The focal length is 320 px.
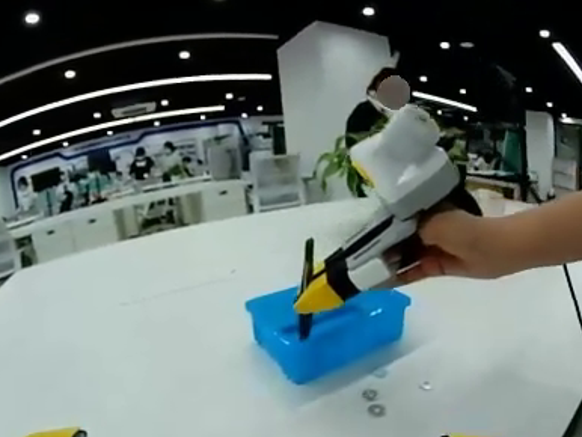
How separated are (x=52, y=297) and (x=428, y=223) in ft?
2.40

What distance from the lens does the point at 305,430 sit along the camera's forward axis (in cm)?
22.9

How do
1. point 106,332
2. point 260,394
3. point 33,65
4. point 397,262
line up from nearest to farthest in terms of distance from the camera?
point 397,262 → point 260,394 → point 106,332 → point 33,65

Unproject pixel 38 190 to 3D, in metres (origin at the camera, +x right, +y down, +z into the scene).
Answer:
(-4.063, -0.690, 4.014)

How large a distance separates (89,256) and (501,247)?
1.03 metres

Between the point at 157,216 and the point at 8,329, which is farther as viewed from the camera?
the point at 157,216

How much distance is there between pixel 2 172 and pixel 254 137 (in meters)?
4.73

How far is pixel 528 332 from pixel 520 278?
0.21m

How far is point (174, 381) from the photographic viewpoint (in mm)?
297

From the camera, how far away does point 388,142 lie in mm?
231

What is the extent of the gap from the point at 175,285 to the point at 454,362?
494mm

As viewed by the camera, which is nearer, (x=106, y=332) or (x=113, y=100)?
(x=106, y=332)

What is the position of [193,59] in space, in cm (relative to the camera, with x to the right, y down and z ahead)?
(-127.2, -228.3, 391.3)

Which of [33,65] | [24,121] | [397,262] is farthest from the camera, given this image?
[24,121]

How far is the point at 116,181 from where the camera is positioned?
4695mm

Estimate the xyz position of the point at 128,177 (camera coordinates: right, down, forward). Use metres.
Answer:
(-2.644, -0.786, 4.785)

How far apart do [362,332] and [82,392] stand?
331 millimetres

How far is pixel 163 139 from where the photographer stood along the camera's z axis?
16.143 ft

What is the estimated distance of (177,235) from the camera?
38.67 inches

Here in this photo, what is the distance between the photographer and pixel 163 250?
32.51 inches

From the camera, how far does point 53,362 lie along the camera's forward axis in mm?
320

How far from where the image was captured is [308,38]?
3129 millimetres

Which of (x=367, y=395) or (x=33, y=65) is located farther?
(x=33, y=65)
